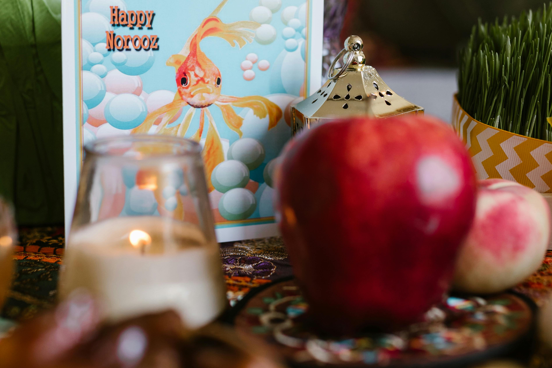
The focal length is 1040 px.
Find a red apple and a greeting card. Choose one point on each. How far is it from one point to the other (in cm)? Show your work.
Red apple: pixel (374, 219), depth ≈ 41.8 cm
Greeting card: pixel (192, 77), depth ≈ 57.6 cm
Gap across the image ≈ 10.1 cm
Depth gap = 57.6 − 41.8 = 15.8 cm
Distance = √(gap across the image² + depth gap²) = √(10.1² + 15.8²) = 18.8 cm
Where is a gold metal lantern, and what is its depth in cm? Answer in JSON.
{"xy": [350, 92], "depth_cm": 56.4}
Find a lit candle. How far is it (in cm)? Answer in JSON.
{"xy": [147, 267], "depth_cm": 42.4}
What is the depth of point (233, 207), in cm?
58.9
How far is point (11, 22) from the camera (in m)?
0.611
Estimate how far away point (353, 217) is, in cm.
41.9
